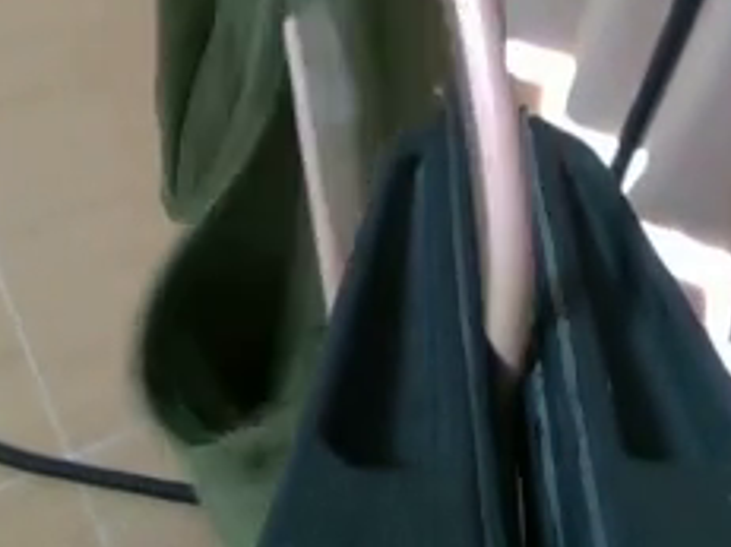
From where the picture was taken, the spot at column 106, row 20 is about 1.51 m away.
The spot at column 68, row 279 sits 1.29 m from the camera.
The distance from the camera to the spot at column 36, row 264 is 1.31 m.
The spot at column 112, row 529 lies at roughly 1.13 m from the camera.
